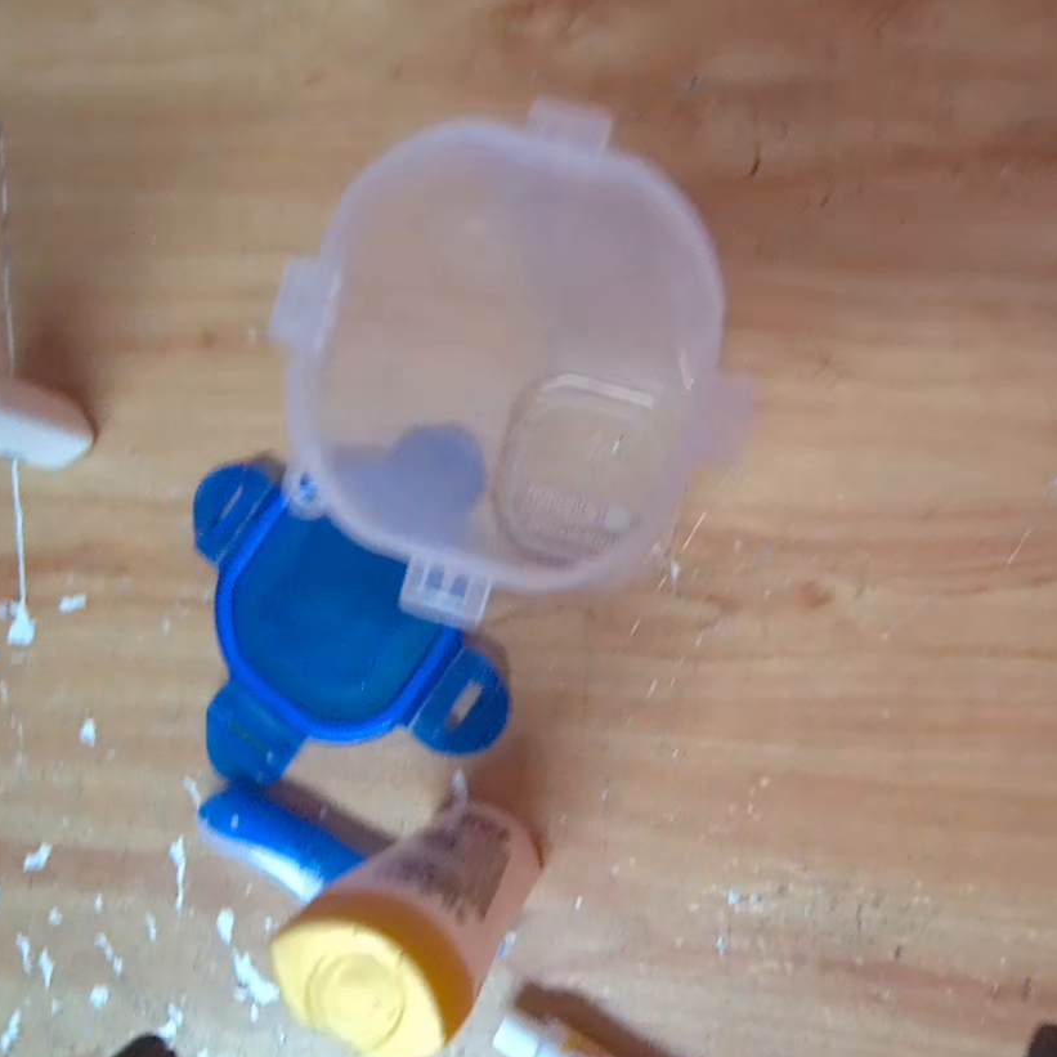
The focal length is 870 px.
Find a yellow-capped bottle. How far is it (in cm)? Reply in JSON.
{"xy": [385, 955], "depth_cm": 17.3}
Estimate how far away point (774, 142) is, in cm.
29.2
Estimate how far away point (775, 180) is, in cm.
29.1
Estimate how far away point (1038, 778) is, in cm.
27.3
